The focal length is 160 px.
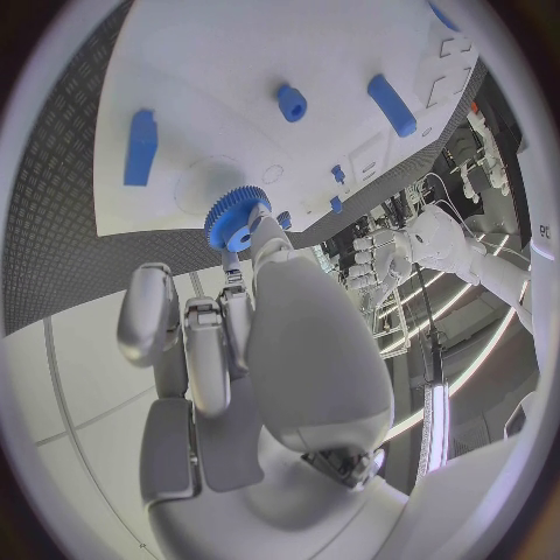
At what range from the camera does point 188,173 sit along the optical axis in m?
0.09

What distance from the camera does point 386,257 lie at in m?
0.25

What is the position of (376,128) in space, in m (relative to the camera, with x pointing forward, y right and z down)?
(0.126, 0.115, -0.138)

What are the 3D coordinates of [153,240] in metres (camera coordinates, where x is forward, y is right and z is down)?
(0.138, -0.130, -0.034)

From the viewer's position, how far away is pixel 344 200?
0.32 meters

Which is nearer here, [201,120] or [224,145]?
[201,120]

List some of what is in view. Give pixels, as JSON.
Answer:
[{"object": "gear", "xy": [238, 217]}]

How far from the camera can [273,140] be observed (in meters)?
0.10

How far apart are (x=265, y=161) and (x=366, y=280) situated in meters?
0.25

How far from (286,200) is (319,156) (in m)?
0.07

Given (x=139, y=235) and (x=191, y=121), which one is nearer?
(x=191, y=121)

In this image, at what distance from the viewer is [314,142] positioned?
4.83 inches

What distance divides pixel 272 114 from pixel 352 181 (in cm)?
21.5

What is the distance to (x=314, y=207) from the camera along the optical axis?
0.28m

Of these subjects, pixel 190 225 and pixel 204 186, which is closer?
pixel 204 186

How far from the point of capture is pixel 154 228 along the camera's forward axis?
0.12 metres

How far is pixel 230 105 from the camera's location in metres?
0.07

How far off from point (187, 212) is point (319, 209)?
25.1 cm
